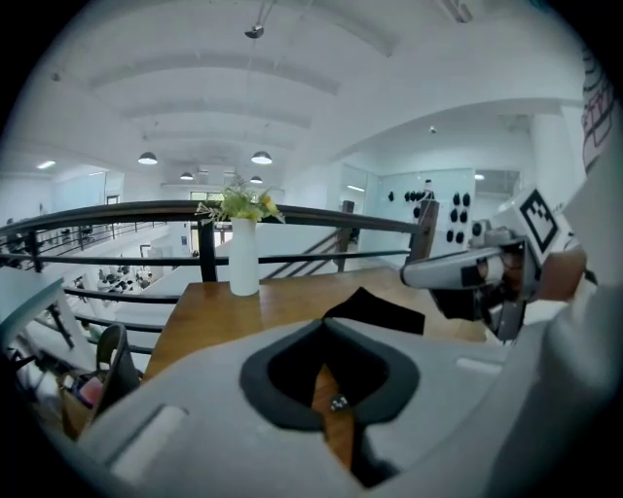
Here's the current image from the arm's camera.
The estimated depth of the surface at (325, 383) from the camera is 0.21 m.
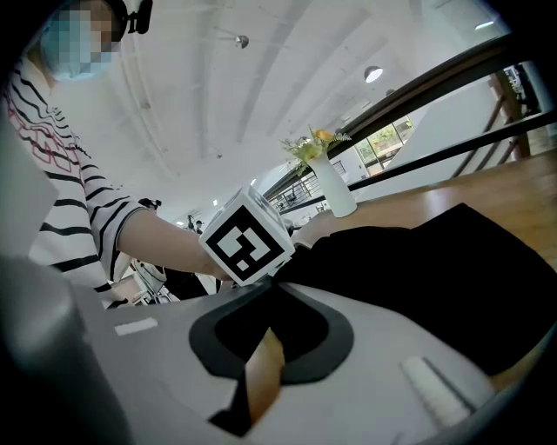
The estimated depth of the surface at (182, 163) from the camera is 3.55 m.
